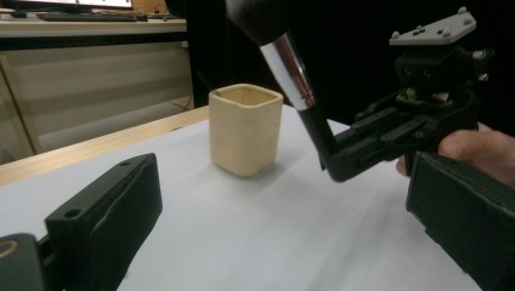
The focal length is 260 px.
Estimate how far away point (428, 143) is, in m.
0.202
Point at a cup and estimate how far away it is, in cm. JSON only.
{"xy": [245, 109], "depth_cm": 31.5}
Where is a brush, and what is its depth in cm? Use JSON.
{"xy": [258, 15], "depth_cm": 14.6}
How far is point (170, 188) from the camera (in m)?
0.341
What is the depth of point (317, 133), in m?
0.191
